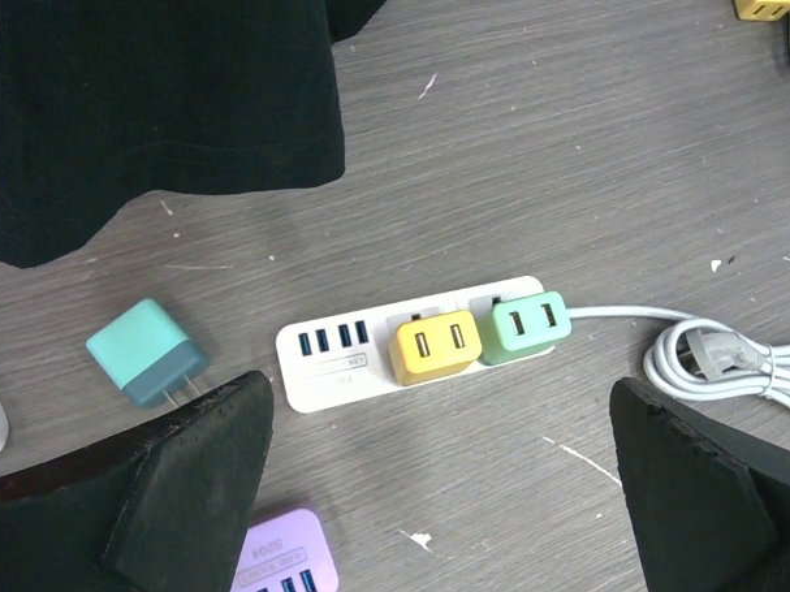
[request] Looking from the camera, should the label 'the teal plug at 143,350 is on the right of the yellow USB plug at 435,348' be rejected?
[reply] yes
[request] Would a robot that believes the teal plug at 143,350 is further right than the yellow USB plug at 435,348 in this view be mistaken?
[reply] yes
